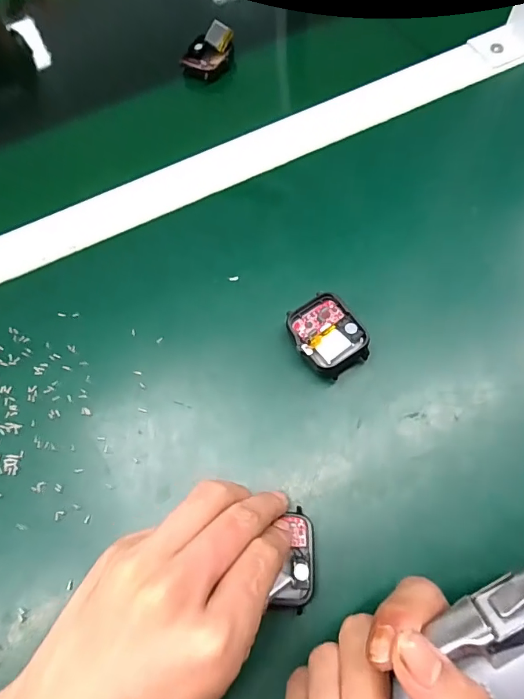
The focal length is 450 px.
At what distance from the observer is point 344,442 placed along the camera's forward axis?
0.849 ft

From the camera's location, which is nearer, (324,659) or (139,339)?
(324,659)

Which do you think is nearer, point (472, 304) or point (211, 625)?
point (211, 625)

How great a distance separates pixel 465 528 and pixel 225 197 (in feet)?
0.87

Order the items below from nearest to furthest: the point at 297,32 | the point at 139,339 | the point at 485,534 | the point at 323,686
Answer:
the point at 323,686 < the point at 485,534 < the point at 139,339 < the point at 297,32

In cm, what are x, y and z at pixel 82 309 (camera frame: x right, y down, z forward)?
(-11.9, -2.6, 29.6)

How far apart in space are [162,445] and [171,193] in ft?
0.61

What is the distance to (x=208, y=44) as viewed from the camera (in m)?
0.39

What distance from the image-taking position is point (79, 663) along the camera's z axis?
15.7cm

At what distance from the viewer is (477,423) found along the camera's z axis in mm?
258

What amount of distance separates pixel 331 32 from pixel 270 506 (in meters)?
0.88

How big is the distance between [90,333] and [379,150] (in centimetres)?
25.0

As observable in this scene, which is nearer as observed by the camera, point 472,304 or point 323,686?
point 323,686

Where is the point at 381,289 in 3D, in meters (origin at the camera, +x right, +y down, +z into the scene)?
(0.079, -0.040, 0.296)

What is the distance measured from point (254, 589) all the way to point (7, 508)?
160 millimetres

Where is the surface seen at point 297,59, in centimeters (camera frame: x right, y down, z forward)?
(6.5, -52.8, 81.5)

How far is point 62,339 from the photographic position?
11.30 inches

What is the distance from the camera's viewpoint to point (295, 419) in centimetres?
26.5

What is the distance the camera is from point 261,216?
321mm

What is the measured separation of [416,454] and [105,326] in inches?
8.17

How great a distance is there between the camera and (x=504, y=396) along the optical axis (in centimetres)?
26.2

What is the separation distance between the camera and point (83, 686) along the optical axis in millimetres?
153

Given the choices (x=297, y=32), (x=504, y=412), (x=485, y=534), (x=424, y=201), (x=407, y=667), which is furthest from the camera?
(x=297, y=32)
